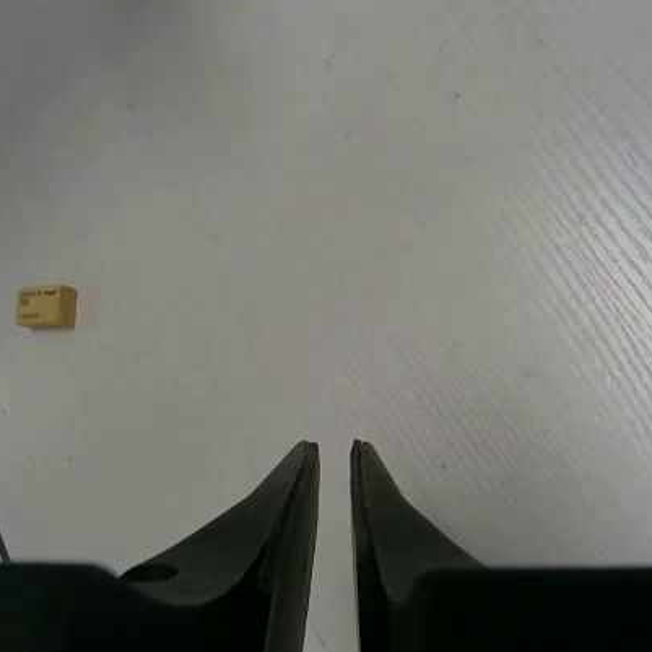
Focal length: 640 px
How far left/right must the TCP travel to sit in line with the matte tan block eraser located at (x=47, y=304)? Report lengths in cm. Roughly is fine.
Probably 17 centimeters left.
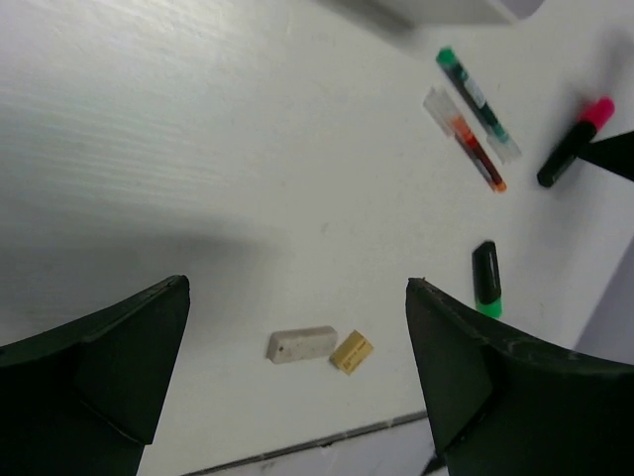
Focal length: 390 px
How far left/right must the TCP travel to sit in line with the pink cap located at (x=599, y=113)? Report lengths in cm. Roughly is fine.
Probably 30 centimeters right.
